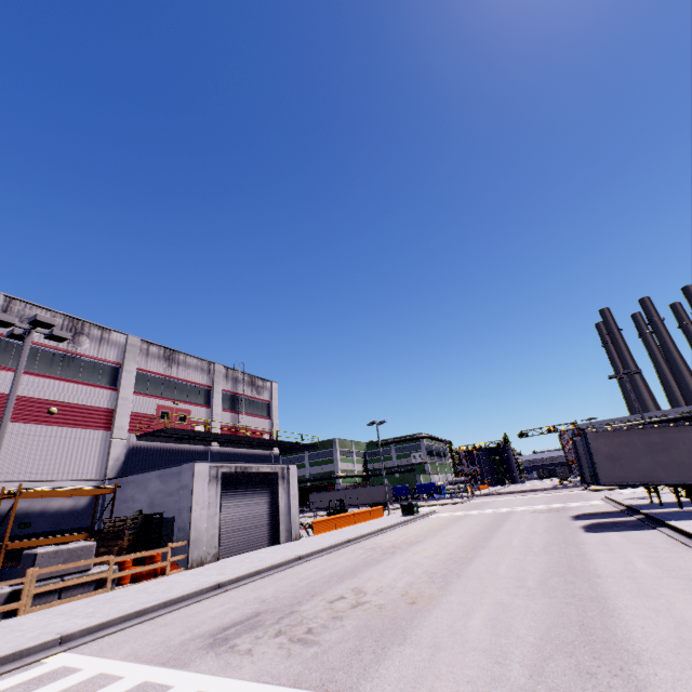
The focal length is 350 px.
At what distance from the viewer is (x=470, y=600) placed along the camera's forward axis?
8578 mm

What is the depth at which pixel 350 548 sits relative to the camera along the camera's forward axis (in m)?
19.0

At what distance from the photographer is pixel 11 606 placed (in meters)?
11.0

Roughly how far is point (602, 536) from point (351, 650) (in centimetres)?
1334

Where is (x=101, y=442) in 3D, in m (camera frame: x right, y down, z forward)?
(-15.59, 6.16, 22.03)

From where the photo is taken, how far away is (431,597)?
30.1 feet

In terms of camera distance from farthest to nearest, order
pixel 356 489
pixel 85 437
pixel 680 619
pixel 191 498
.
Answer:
pixel 356 489 → pixel 85 437 → pixel 191 498 → pixel 680 619

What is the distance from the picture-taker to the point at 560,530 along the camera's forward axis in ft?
56.3

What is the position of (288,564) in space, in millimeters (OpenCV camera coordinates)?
(-2655, 10051, 15883)

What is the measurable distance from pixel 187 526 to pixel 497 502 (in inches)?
1473

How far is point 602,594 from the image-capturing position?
8.00 meters

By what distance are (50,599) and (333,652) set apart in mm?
11801

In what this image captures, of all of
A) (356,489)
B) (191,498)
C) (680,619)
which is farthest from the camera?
(356,489)

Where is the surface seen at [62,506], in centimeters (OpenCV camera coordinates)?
(-1592, 901, 1941)

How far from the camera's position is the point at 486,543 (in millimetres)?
16000

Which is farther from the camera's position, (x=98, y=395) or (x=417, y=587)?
(x=98, y=395)

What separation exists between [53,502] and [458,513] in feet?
103

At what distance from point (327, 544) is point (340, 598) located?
1054cm

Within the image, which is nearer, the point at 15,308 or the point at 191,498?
the point at 191,498

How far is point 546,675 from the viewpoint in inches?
199

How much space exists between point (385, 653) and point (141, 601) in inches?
363

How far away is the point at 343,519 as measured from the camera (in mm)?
29094
